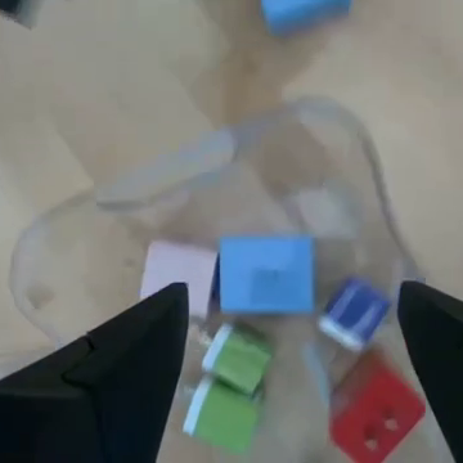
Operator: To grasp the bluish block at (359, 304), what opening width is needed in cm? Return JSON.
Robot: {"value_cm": 2.9}
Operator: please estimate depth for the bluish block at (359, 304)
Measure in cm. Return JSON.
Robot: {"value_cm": 23.4}
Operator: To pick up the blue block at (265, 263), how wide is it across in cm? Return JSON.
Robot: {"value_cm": 5.4}
